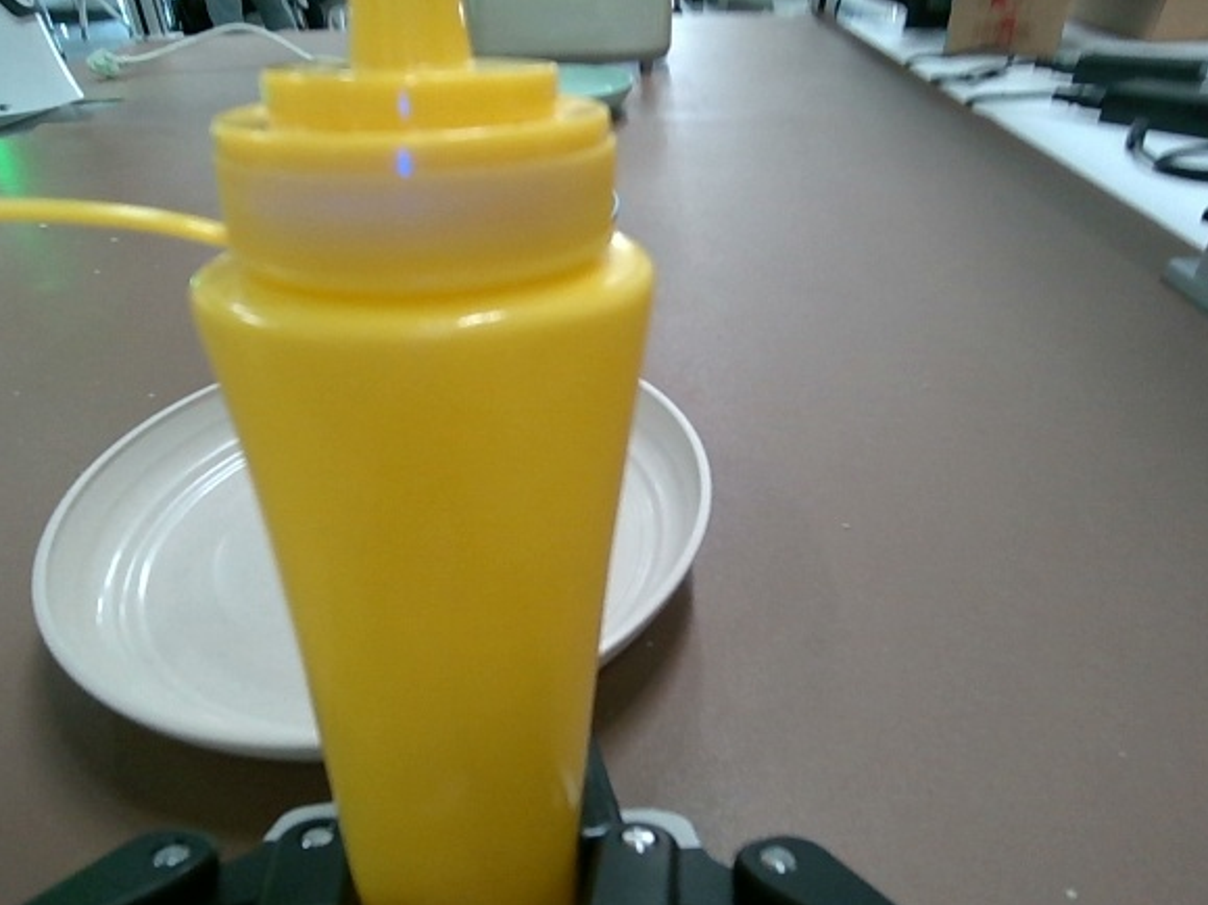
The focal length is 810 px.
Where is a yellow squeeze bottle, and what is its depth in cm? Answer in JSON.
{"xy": [422, 309], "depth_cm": 7.0}
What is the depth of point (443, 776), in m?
0.095
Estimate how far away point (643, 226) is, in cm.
51.3
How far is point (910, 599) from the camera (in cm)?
23.6
